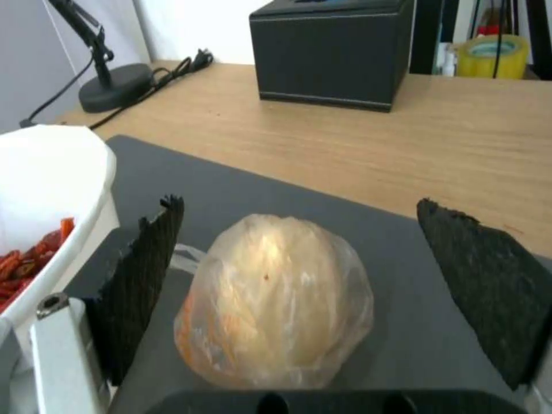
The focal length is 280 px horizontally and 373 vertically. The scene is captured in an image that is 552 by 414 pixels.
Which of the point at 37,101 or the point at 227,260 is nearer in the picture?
the point at 227,260

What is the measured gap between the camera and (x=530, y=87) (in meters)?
0.348

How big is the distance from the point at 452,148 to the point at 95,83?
64.6 centimetres

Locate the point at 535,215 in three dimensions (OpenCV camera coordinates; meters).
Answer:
(0.206, 0.005, 0.219)

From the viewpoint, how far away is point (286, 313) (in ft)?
0.481

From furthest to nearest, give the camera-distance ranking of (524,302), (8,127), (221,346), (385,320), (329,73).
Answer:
1. (8,127)
2. (329,73)
3. (385,320)
4. (221,346)
5. (524,302)

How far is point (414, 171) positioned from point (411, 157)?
0.064ft

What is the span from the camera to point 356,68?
35.6cm

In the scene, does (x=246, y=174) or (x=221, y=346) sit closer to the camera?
(x=221, y=346)

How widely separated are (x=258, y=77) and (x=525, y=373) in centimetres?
41.9

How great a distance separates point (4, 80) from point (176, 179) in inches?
31.30

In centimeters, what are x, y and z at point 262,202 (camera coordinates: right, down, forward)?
(-1.5, -0.3, 28.4)

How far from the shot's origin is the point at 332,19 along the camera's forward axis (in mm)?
343

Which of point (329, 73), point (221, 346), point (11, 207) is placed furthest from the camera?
point (329, 73)

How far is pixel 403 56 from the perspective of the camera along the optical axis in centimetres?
38.3

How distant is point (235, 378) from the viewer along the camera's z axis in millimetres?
148

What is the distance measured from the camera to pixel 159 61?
0.721 m

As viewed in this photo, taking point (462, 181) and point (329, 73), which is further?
point (329, 73)

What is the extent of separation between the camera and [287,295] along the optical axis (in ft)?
0.484

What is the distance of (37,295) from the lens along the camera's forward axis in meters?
0.115

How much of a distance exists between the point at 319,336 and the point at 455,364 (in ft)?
0.274

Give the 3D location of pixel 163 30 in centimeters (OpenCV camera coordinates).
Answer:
(-27.7, -32.3, 67.7)

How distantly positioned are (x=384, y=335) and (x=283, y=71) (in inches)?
12.55
